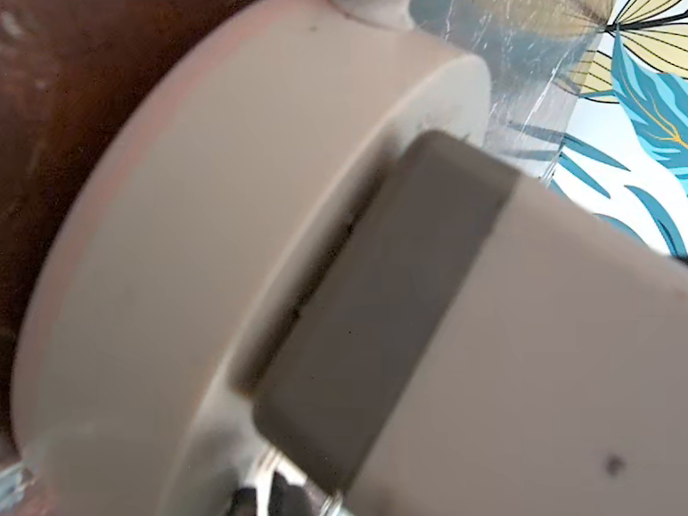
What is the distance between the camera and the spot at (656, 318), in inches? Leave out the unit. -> 2.6
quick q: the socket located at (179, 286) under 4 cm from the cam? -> No.
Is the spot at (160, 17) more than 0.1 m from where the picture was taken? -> No.
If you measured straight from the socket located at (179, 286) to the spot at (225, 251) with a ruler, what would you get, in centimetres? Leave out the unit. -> 0.7
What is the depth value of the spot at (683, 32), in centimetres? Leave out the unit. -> 78.9
